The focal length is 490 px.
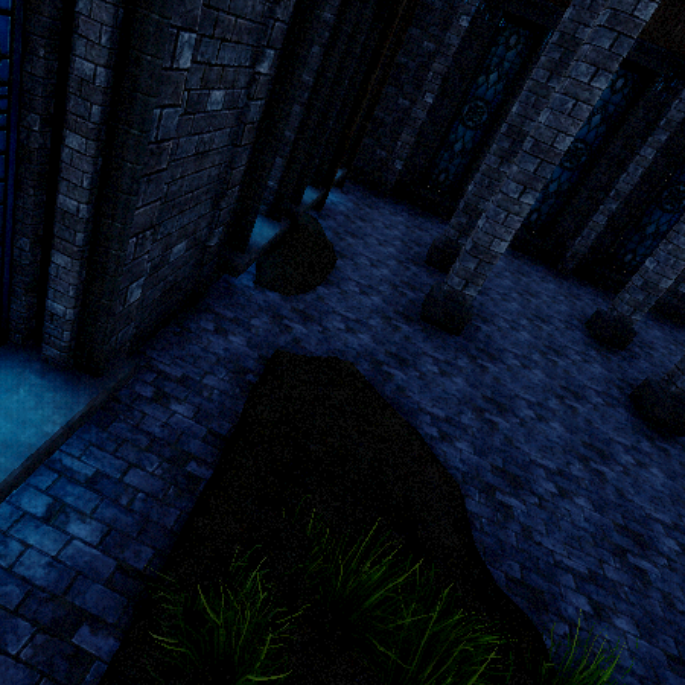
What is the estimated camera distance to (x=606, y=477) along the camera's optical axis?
6804mm

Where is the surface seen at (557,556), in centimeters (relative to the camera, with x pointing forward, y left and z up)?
(516, -209, -211)

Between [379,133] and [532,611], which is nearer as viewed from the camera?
[532,611]

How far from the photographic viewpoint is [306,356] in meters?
6.14

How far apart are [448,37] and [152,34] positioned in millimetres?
13242

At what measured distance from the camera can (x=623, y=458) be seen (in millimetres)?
7406

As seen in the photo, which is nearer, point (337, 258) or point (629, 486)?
point (629, 486)

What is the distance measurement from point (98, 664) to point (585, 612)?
411cm

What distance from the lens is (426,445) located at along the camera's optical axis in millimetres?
5719

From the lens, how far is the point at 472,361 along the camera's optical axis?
806cm

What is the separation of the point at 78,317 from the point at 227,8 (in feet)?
8.55

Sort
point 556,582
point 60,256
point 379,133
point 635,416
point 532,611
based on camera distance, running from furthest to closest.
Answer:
point 379,133
point 635,416
point 556,582
point 532,611
point 60,256

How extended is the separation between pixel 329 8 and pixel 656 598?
7777 mm

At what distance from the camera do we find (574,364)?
383 inches

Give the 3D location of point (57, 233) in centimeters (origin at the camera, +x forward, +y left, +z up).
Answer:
(293, 185, 70)

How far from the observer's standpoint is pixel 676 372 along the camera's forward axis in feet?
28.5

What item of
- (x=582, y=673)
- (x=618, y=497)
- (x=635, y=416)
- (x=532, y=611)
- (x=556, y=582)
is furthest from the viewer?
(x=635, y=416)

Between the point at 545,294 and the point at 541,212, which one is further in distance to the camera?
the point at 541,212

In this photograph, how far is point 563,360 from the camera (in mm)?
9696

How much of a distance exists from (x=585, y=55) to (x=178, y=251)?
584 centimetres

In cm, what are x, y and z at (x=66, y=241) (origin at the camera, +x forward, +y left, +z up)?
(295, 179, 66)

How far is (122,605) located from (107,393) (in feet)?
4.89

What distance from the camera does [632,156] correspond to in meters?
14.2
